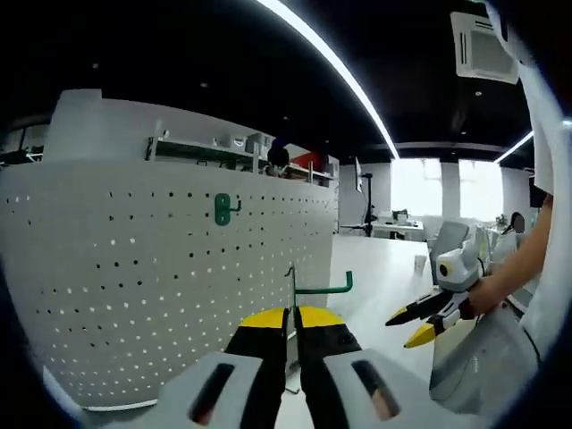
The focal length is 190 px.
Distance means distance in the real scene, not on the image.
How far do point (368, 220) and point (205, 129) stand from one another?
2.780 meters

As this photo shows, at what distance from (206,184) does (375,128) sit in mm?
4481

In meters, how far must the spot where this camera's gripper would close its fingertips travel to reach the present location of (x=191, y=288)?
0.167

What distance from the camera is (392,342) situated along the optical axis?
0.340 m

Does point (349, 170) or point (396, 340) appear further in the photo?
point (349, 170)

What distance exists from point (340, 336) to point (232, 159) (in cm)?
304.9

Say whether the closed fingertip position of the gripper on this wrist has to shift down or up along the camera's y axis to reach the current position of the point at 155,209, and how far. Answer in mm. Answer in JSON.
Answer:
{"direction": "up", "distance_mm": 61}

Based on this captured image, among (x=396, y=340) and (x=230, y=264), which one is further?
(x=396, y=340)

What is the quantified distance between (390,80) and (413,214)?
3802 millimetres

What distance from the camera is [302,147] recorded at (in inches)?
177.83

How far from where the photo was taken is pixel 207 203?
0.236 metres

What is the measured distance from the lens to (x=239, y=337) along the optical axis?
7.0 cm

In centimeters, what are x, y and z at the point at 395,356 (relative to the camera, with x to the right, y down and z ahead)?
(24.1, 31.1, 29.0)

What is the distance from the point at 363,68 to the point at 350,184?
384.5 centimetres

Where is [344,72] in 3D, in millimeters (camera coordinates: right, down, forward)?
(648, -1685, 1638)

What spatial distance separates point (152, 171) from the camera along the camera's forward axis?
173 mm

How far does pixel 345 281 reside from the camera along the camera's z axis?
0.768 meters

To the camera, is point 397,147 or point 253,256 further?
point 397,147

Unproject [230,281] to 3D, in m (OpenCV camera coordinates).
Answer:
(-0.090, 0.098, 0.271)

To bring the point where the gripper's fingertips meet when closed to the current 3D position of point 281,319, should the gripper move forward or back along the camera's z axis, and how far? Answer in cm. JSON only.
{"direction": "back", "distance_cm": 3.8}

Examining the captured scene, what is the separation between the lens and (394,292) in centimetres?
61.7

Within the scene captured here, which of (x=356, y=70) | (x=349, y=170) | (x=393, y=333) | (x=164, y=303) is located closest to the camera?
(x=164, y=303)

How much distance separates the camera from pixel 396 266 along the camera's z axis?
921 mm

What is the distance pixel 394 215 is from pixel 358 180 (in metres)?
2.213

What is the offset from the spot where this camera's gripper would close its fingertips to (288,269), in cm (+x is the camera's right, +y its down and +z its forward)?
(0.2, 5.4, 25.6)

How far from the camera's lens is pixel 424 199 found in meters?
4.386

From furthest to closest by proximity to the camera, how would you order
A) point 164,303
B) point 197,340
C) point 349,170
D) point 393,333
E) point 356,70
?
point 349,170, point 356,70, point 393,333, point 197,340, point 164,303
